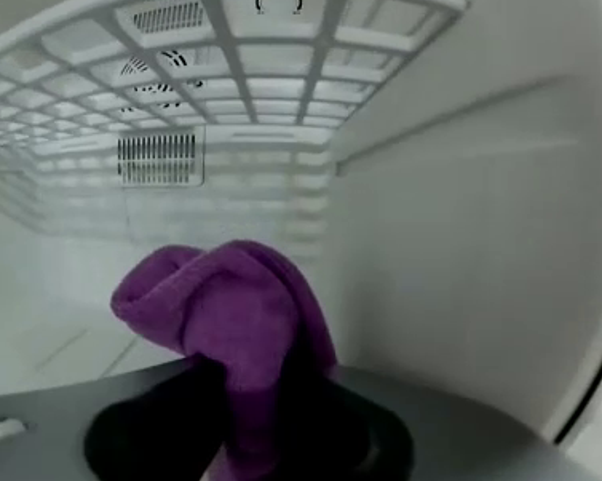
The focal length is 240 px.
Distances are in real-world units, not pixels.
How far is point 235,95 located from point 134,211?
0.551ft

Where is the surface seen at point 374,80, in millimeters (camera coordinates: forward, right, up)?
(101, 37, 73)

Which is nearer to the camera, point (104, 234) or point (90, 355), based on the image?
point (90, 355)

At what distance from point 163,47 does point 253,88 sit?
6.0 cm

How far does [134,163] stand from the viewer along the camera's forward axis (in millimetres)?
199

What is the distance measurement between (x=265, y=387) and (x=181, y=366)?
3.2 cm

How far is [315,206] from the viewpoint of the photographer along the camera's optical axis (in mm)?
221

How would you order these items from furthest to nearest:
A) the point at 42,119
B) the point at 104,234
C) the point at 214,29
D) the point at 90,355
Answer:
the point at 104,234, the point at 90,355, the point at 42,119, the point at 214,29

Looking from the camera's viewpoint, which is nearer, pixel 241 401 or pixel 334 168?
pixel 241 401

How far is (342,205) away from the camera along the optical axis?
18.1 cm

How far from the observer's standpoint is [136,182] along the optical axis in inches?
7.97

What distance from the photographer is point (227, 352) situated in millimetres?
80

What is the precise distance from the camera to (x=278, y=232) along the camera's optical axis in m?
0.223

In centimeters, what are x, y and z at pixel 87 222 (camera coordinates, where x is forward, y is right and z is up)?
(20.1, -23.4, 2.0)

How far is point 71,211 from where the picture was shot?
19.6cm

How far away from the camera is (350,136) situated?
160 millimetres

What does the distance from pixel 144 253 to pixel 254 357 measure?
0.662ft

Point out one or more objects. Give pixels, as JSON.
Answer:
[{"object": "wire shelf", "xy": [168, 75]}]
